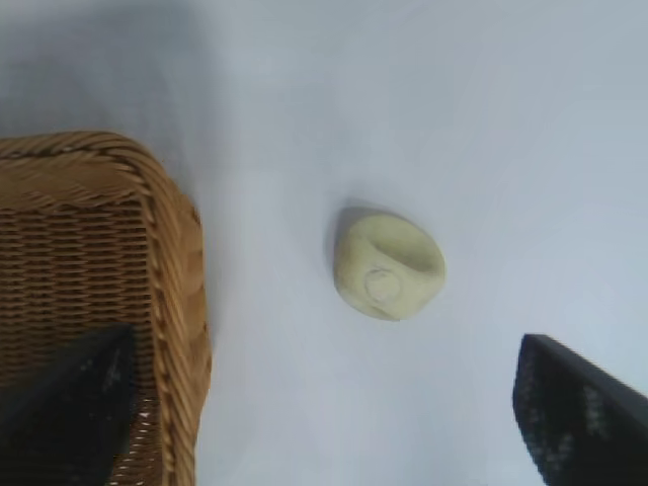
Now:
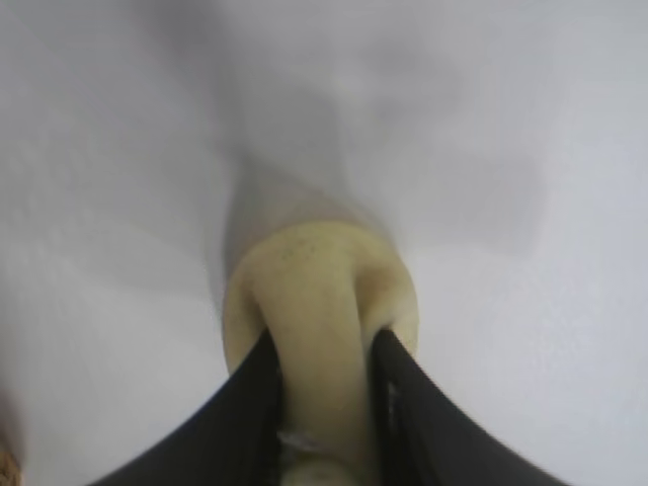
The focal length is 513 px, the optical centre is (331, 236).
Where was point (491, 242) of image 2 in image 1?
[472, 232]
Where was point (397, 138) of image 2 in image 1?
[429, 179]
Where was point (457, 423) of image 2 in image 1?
on the gripper
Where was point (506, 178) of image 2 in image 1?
[478, 200]
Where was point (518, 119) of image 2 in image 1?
[482, 174]
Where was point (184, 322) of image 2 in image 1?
[318, 264]
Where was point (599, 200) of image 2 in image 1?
[521, 214]
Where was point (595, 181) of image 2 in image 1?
[518, 204]
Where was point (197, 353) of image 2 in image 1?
[322, 283]
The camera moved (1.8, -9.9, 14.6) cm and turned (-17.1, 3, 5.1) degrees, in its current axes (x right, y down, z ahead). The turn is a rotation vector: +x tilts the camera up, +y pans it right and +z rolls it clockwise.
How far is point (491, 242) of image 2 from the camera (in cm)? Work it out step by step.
Same point in image 1: (472, 232)
Lens distortion: small
With the camera's turn undone = (472, 232) rotated by (17.1, -3, -5.1) degrees = (442, 63)
Disparity in y = 63 - 242 = -179 px
Pixels from centre = 63 - 236 = -173 px
Depth = (focal length * move down - pixels from centre * move ahead) / disparity = (513 * (-9.9) - (-173) * 14.6) / (-179) = (-5078.7 - (-2525.8)) / (-179) = -2552.9 / (-179) = 14.3 cm
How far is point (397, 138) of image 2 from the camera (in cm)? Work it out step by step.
Same point in image 1: (429, 179)
Lens distortion: small
With the camera's turn undone = (429, 179) rotated by (17.1, -3, -5.1) degrees = (395, 7)
Disparity in y = 7 - 138 = -131 px
Pixels from centre = 7 - 236 = -229 px
Depth = (focal length * move down - pixels from centre * move ahead) / disparity = (513 * (-9.9) - (-229) * 14.6) / (-131) = (-5078.7 - (-3343.4)) / (-131) = -1735.3 / (-131) = 13.2 cm
